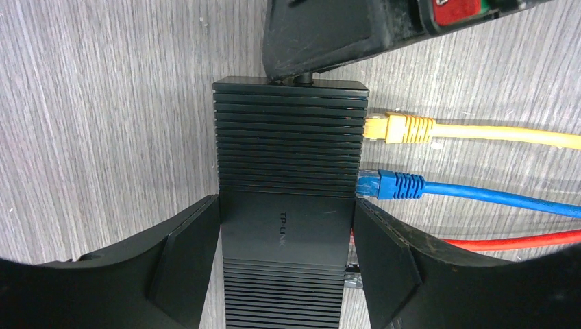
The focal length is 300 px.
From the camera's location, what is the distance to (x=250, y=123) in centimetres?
12.6

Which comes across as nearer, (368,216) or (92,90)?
(368,216)

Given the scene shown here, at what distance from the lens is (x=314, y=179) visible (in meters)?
0.134

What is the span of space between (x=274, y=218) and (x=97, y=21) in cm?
12.8

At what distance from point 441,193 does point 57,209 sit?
22.2 centimetres

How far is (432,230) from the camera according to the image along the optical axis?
0.173 metres

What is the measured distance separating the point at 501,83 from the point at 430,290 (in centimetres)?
12.4

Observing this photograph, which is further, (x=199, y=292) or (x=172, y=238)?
(x=199, y=292)

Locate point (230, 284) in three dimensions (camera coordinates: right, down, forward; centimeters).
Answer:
(-3.2, 6.4, 15.8)

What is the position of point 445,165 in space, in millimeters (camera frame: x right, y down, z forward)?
(84, 0, 159)

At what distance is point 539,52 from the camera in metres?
0.137

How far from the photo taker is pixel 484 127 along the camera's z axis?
14.2cm

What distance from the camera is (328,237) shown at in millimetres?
145

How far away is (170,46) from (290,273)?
129 millimetres

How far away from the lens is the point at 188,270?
10.2 centimetres

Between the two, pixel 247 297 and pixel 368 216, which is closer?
pixel 368 216

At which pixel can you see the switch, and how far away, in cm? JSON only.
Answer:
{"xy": [289, 137], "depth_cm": 12.7}

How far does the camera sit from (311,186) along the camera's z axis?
13.5cm
